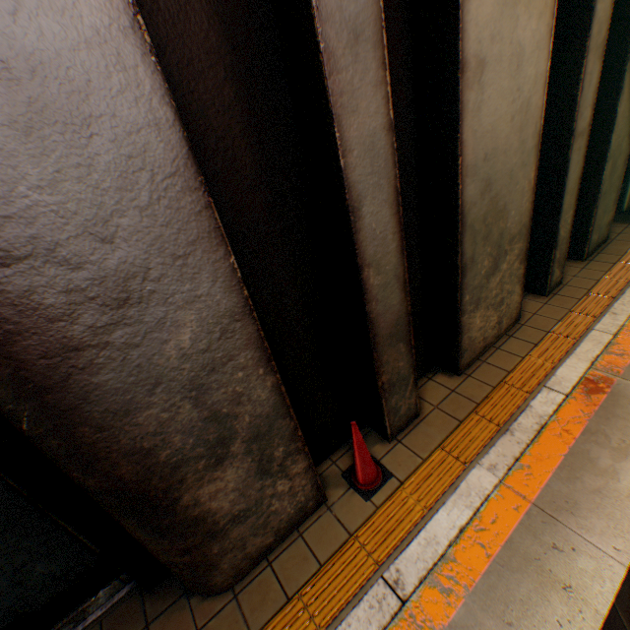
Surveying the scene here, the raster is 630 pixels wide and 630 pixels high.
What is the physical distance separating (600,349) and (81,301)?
5.34 meters

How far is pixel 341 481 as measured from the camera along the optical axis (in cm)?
330

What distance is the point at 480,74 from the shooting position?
8.66 feet

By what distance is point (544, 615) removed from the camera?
2.18m

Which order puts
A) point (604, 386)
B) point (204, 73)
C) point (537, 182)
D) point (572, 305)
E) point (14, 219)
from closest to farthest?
point (14, 219) → point (204, 73) → point (604, 386) → point (537, 182) → point (572, 305)

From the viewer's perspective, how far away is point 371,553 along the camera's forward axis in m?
2.70

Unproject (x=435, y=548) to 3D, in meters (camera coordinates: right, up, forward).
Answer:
(1.01, -1.95, 2.63)

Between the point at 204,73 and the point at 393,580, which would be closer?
the point at 204,73

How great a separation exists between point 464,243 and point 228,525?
3357mm

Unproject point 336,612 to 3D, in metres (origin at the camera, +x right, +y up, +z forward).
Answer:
(0.16, -2.30, 2.43)

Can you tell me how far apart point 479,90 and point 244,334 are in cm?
284

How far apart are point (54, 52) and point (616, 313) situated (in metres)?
6.22

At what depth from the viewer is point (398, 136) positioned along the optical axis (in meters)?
2.78

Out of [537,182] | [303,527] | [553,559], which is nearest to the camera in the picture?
[553,559]

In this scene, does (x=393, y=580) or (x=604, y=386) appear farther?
(x=604, y=386)

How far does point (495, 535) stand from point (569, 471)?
968mm

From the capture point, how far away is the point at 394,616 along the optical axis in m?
2.37

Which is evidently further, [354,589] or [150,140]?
[354,589]

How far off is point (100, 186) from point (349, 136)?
58.2 inches

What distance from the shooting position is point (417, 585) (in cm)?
248

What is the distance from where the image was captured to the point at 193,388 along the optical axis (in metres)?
1.95

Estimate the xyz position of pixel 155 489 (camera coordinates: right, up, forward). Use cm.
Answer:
(-102, -111, 201)

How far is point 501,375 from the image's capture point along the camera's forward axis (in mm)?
3980
